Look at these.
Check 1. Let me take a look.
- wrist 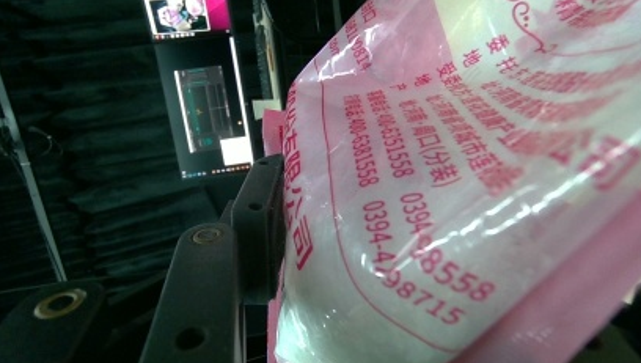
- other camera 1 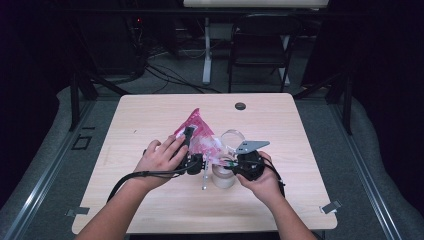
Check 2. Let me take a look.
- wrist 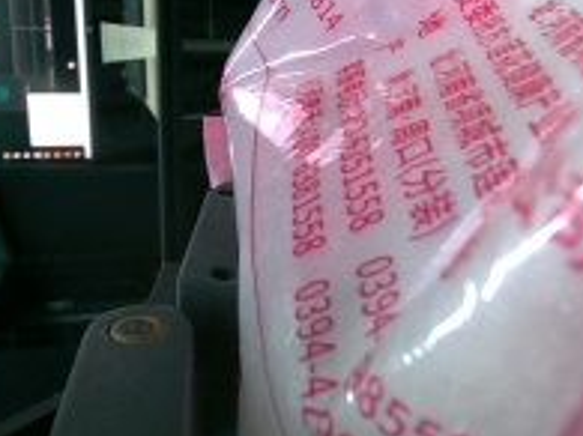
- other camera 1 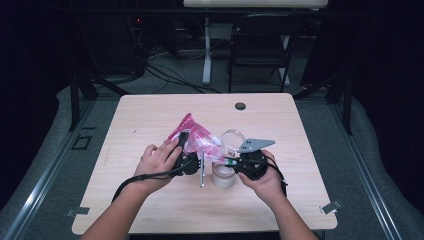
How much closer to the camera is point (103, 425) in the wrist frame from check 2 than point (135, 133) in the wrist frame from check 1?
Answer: 6 feet.
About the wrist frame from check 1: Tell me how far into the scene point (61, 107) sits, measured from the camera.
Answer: 6 feet.
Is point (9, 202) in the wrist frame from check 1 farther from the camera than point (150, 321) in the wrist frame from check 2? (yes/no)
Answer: Yes.
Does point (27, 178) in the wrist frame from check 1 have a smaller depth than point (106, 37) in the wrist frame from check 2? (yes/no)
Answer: No.
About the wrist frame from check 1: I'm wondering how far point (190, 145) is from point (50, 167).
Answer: 3 feet.
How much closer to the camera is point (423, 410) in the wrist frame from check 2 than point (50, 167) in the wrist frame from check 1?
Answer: 6 feet.
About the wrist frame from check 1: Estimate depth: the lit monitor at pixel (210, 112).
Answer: 6 feet.
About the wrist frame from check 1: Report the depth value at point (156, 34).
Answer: 6 feet.
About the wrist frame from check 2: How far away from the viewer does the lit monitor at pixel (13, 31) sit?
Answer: 6 feet.
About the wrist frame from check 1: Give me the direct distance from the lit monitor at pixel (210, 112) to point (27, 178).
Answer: 4 feet.
